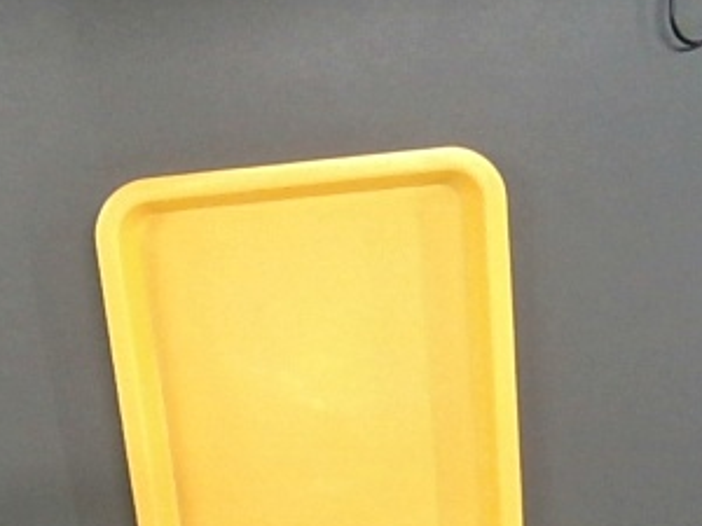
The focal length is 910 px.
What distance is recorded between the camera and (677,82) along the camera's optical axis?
25.02 inches

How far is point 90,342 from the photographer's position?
0.612m

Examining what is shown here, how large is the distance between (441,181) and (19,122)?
28.1cm

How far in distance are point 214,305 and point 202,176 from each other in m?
0.091

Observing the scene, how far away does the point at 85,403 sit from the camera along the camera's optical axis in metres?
0.616

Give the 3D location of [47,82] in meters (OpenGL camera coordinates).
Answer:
(-0.199, 0.117, -0.594)

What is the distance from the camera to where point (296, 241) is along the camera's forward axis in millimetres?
619

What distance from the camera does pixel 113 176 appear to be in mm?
603

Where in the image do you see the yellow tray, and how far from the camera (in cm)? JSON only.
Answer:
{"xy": [317, 398], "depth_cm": 63.1}

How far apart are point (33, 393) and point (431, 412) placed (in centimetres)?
28.0

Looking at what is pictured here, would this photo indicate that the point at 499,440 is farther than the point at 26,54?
Yes

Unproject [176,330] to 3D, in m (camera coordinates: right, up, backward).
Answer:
(-0.120, -0.047, -0.615)

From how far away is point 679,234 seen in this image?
64.7 cm

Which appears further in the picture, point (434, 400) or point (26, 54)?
point (434, 400)

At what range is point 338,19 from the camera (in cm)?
60.9

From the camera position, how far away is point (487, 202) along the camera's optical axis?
0.601 meters

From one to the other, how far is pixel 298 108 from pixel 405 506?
28.9 centimetres

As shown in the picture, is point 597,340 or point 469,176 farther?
point 597,340
